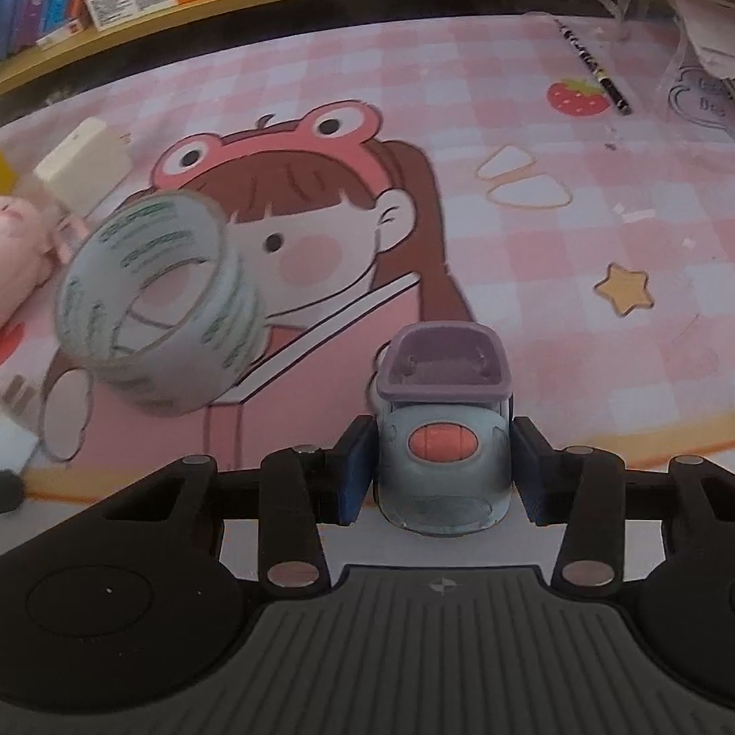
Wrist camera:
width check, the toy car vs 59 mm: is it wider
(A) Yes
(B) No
B

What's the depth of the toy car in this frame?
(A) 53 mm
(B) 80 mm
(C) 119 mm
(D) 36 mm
C

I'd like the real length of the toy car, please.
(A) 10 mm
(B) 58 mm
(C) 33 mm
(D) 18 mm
B

